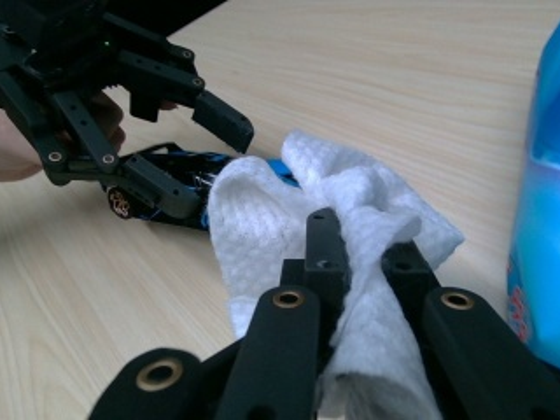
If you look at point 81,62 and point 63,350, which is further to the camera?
point 63,350

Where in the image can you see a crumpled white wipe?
(265, 217)

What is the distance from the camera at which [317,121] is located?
0.30m

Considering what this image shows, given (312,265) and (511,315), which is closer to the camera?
(312,265)

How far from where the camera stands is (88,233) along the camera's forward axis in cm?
30.4

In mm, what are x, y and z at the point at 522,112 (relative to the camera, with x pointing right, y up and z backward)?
(158, 63, -233)

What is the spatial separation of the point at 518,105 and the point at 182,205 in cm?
22.2

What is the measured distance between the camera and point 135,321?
0.749 ft

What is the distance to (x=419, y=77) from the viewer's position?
29.8cm

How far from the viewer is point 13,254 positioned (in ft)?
1.04

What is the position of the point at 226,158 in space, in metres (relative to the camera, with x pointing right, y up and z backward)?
(-0.035, 0.034, -0.257)

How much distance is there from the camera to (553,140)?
0.14 meters

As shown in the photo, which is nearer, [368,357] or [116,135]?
[368,357]

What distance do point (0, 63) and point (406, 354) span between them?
0.23 meters

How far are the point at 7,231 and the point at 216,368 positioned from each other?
0.36m

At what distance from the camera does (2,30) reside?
19.8 centimetres

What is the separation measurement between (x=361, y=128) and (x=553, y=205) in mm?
175

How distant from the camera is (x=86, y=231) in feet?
1.01

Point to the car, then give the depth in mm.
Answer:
(195, 165), 249 mm
